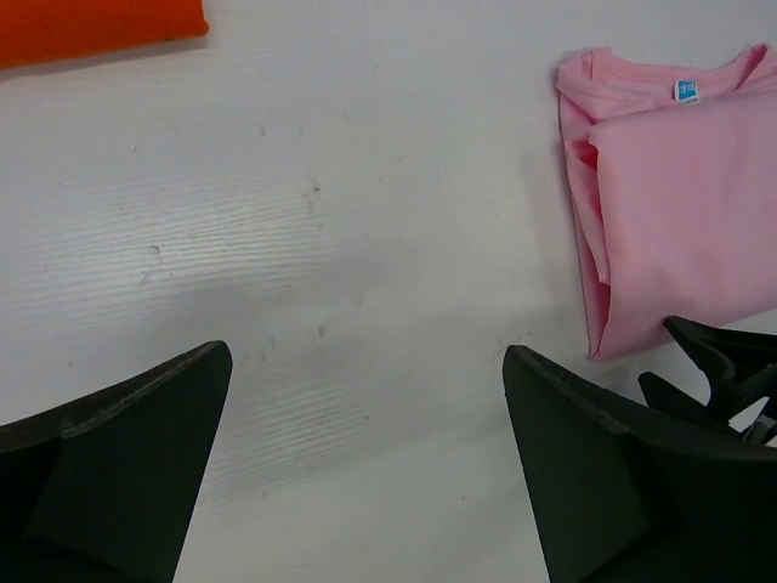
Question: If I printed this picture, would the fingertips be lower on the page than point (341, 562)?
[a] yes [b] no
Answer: [b]

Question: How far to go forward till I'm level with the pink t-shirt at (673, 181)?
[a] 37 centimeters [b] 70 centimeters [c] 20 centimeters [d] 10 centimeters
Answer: [c]

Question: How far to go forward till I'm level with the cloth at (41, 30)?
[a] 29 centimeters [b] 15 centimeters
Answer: [b]

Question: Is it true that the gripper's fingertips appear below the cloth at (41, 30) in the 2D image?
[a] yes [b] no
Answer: [a]

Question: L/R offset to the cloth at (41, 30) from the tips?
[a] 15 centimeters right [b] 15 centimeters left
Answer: [b]

